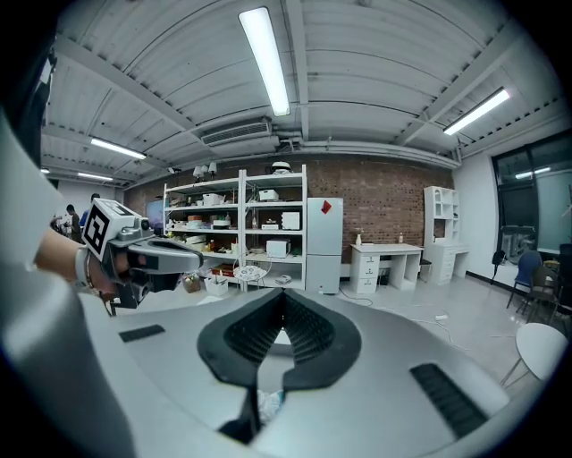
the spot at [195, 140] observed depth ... 7.5 feet.
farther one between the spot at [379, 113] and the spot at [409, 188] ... The spot at [409, 188].
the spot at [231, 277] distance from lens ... 7.2 feet.
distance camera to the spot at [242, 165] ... 9.1 feet.
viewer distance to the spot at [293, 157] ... 8.5 feet.
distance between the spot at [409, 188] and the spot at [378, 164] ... 2.8 feet.
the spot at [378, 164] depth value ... 7.5 feet.
